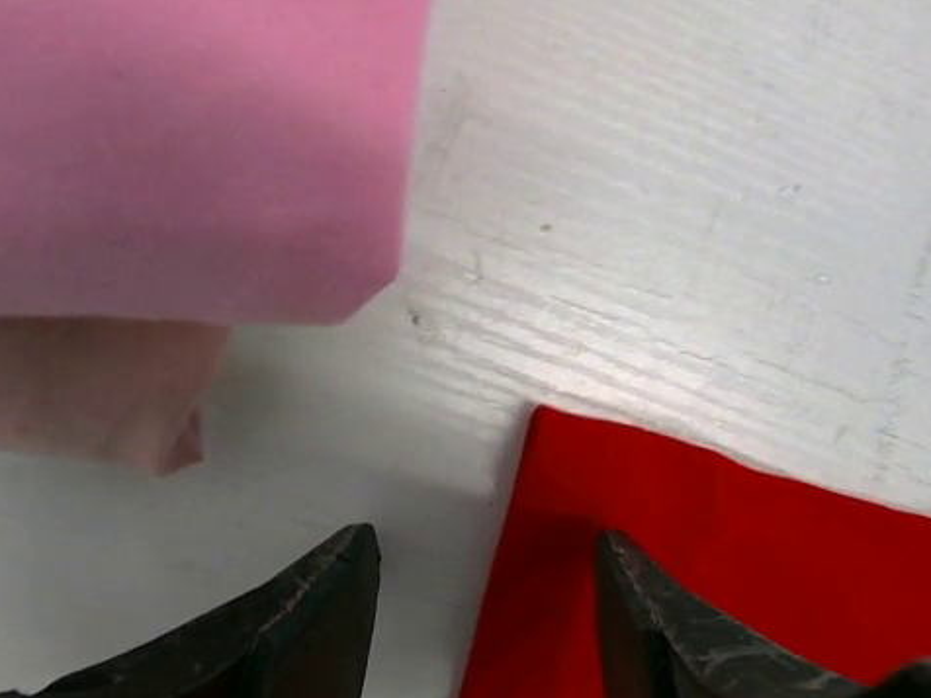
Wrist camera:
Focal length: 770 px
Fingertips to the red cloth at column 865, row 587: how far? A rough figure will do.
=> 92 mm
